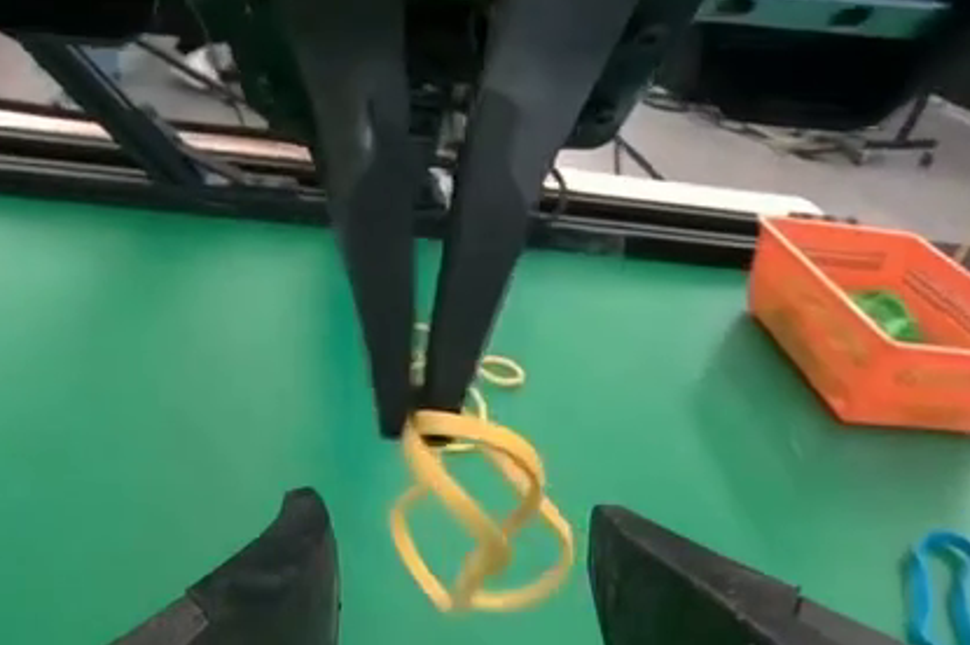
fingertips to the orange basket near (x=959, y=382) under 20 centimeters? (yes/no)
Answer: no
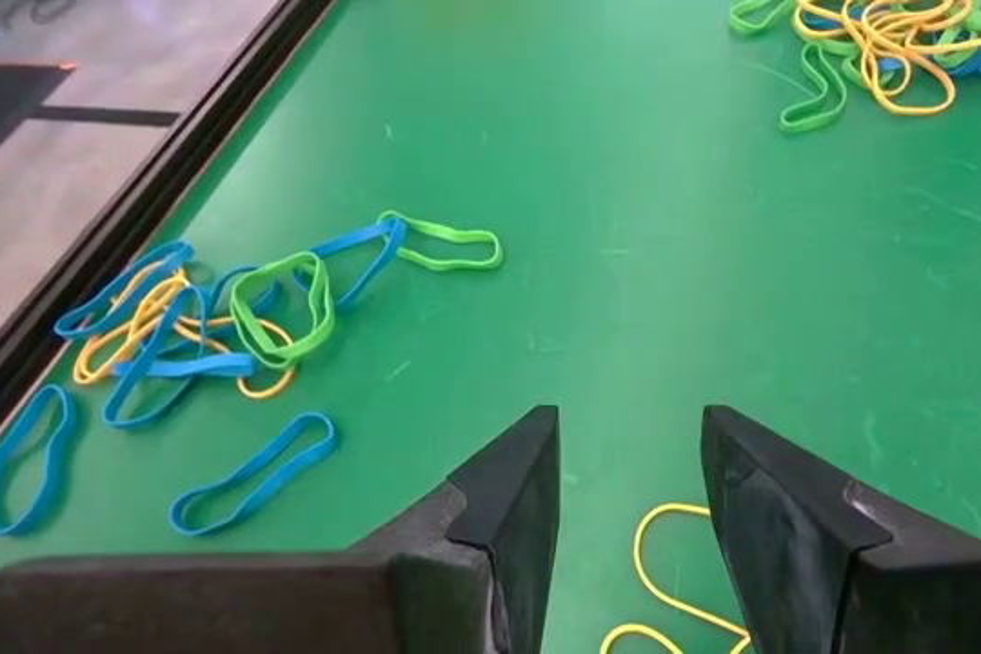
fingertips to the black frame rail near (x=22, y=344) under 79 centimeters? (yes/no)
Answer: yes
